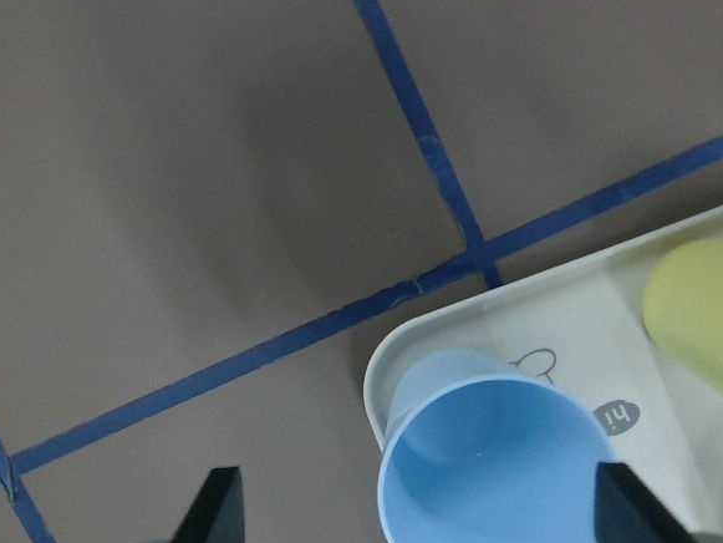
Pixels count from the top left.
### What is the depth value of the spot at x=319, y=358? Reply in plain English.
The spot at x=319, y=358 sits about 10.1 in away.

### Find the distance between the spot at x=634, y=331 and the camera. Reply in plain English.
The depth is 10.1 in.

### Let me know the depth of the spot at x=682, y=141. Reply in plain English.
Estimated at 10.0 in.

